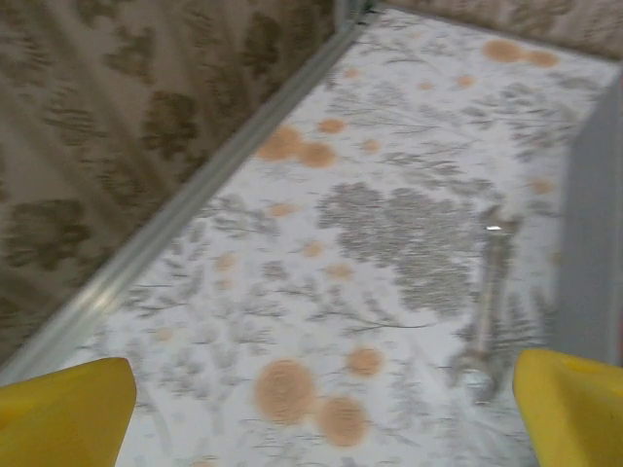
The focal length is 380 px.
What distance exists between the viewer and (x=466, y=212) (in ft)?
1.00

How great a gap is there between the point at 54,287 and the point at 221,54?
264mm

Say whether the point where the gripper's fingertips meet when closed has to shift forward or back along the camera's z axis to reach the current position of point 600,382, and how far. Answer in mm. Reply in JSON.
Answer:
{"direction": "back", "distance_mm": 22}

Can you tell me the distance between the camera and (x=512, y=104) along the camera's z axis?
363mm

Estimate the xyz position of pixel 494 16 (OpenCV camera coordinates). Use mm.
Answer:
(214, -260, 447)

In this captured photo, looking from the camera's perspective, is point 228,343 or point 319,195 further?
point 319,195

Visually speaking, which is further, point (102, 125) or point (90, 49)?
point (102, 125)

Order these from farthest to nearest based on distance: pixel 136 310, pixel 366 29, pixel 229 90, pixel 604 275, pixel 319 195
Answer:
1. pixel 366 29
2. pixel 229 90
3. pixel 319 195
4. pixel 136 310
5. pixel 604 275

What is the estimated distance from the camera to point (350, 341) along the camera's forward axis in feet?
0.84

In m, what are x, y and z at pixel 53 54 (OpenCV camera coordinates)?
(-0.172, -0.118, 0.247)

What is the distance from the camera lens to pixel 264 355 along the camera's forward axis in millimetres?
256

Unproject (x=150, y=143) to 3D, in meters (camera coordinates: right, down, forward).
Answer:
(-0.151, -0.083, 0.346)

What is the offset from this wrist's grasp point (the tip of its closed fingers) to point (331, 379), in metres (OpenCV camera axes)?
(0.009, 0.060, 0.151)

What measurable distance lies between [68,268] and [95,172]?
8.9 centimetres

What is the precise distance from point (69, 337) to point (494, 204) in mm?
358

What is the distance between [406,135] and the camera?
351mm

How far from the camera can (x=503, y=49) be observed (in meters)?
0.41

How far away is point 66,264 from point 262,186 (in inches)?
7.17

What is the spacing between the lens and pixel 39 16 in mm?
232

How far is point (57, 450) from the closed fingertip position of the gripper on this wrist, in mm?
55

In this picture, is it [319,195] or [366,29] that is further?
[366,29]

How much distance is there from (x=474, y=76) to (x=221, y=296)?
13.04 inches

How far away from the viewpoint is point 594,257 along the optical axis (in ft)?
0.72

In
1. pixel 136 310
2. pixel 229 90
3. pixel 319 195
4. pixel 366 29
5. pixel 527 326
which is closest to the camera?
pixel 527 326

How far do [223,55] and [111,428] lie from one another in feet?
1.20

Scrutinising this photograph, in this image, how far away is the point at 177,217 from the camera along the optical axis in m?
0.34

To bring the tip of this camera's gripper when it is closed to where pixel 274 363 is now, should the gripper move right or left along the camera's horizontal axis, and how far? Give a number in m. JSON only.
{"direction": "left", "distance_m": 0.029}
